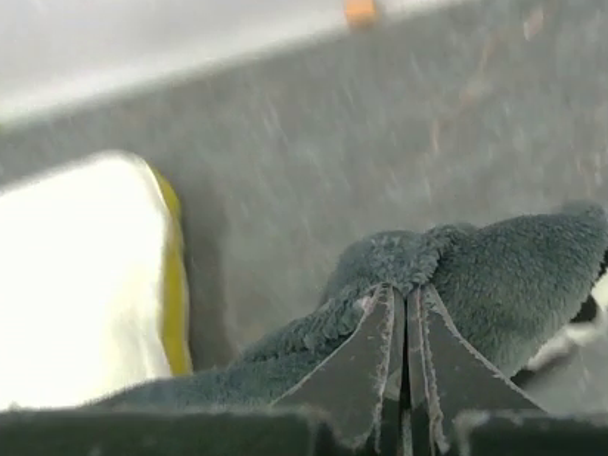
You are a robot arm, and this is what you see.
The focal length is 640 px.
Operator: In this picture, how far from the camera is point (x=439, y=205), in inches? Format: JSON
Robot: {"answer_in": 22}
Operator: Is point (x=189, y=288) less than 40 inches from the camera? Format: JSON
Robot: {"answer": true}
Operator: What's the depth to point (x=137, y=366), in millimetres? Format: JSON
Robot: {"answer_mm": 487}
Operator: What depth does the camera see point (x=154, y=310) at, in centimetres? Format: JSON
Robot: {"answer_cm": 51}
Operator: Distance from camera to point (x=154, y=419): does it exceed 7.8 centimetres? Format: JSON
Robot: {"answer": false}
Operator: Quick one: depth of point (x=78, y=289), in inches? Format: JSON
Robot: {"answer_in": 21}
